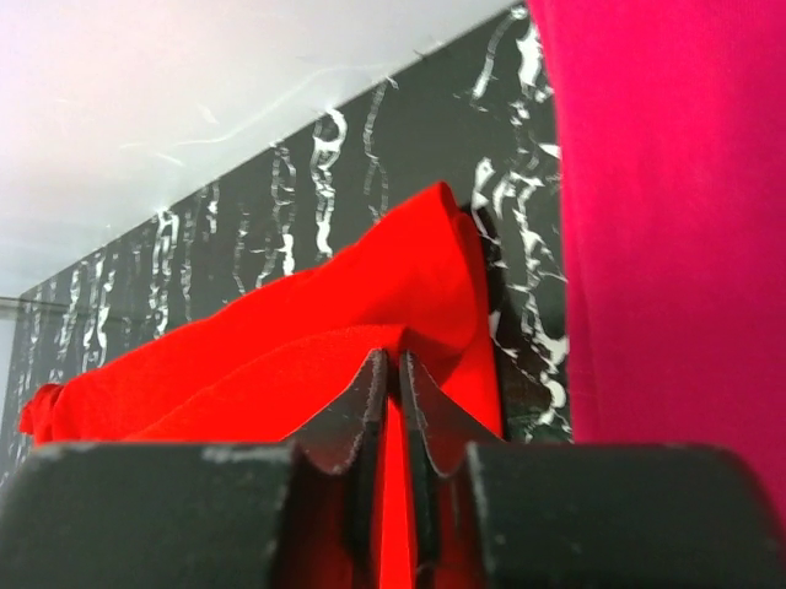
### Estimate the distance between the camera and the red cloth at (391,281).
Close to 8.6 inches.

